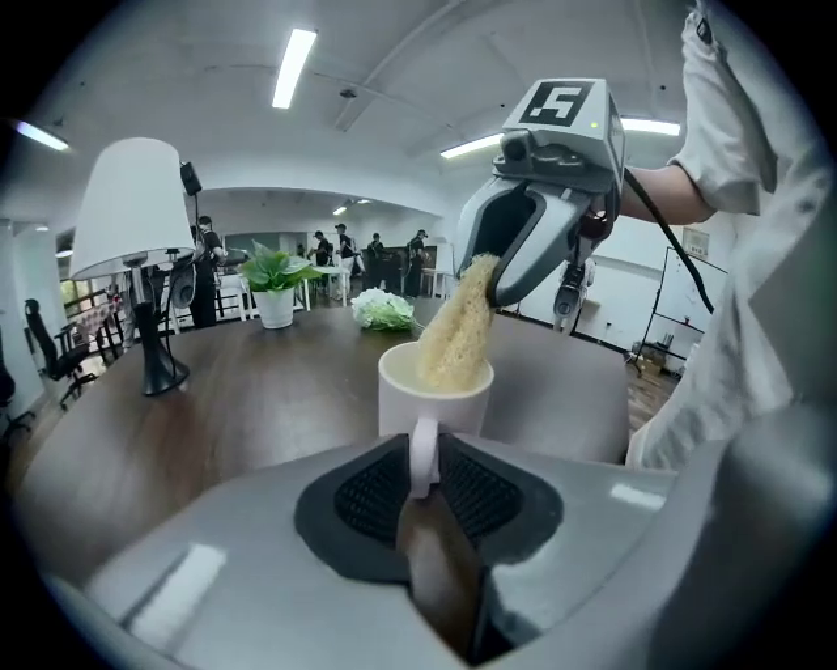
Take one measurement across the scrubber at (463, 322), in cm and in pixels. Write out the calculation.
Real size ≈ 3.9 cm
Opposite edges: (431, 320), (490, 325)
Apparent size = sqrt((490 - 431)^2 + (325 - 320)^2) = 59 px
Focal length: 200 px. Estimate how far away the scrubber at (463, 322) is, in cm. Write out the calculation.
Depth = focal length * real size / apparent size = 200 * 3.9 / 59 = 13.2 cm
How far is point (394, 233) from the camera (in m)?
4.856
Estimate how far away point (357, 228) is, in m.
4.834
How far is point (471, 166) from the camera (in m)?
3.556
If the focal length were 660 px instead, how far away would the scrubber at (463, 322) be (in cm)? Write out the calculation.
Depth = focal length * real size / apparent size = 660 * 3.9 / 59 = 43.6 cm
